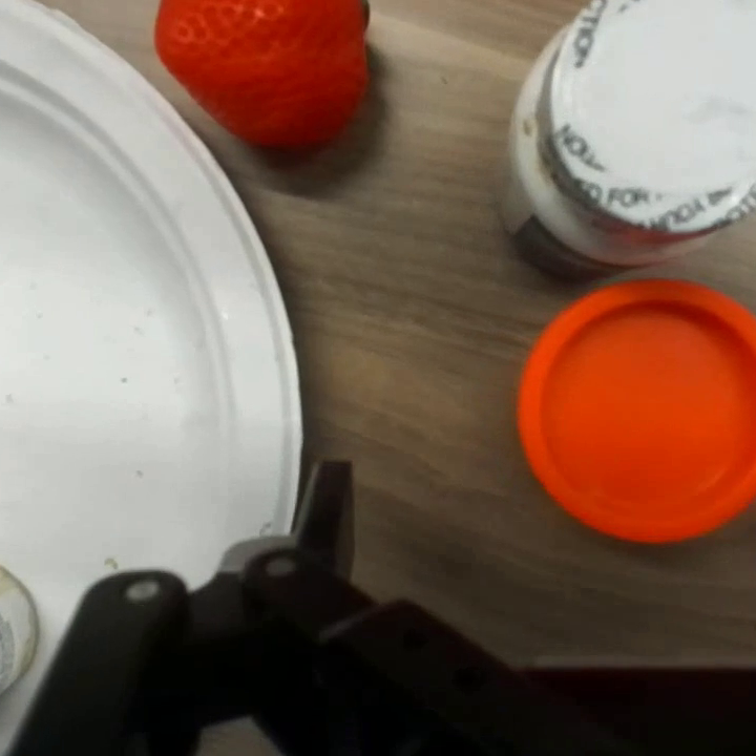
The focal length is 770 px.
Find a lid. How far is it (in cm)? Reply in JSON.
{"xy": [657, 381], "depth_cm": 14.9}
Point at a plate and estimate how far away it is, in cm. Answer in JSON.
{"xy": [22, 400], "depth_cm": 20.8}
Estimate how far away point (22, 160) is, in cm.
20.0
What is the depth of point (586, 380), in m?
0.15
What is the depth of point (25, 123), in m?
0.20
